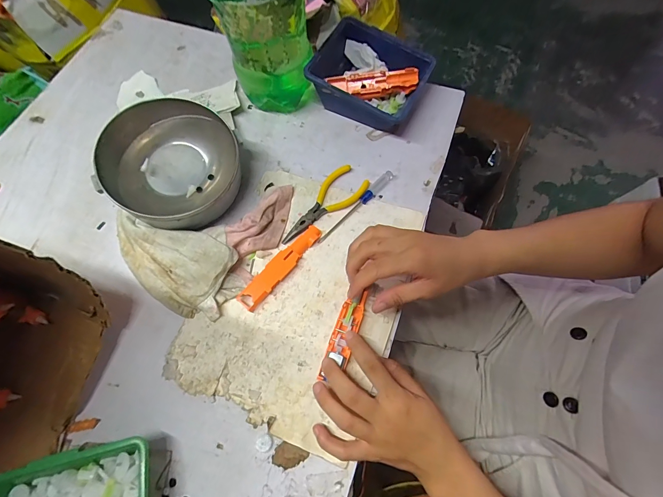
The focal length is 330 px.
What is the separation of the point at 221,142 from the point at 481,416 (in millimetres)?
448

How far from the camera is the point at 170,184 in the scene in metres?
0.389

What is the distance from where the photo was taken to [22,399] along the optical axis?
1.077 ft

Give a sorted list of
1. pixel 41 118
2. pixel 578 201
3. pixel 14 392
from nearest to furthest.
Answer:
pixel 14 392 → pixel 41 118 → pixel 578 201

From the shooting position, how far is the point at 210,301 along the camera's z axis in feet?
1.171

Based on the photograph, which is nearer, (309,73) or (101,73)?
(309,73)

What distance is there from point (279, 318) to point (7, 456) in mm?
275

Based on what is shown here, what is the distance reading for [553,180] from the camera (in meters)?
1.126

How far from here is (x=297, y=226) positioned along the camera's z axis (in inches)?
15.47

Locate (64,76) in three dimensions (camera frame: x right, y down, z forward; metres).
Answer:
(-0.405, -0.261, 0.504)

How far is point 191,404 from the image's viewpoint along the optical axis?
0.328 m

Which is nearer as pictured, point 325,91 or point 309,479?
point 309,479

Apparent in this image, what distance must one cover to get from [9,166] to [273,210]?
36.1 cm

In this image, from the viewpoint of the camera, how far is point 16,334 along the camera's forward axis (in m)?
0.351

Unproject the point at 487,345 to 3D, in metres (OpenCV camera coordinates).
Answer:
(0.212, 0.132, 0.449)

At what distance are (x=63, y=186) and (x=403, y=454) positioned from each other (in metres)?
0.503

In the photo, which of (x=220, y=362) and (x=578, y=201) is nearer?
(x=220, y=362)

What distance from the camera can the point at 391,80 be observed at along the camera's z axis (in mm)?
429

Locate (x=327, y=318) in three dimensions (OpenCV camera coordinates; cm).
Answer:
(-0.4, 7.5, 35.6)

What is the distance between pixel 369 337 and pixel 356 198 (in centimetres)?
16.5

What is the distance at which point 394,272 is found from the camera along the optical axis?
301 mm

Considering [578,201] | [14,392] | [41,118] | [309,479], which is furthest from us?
[578,201]

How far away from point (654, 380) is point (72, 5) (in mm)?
917
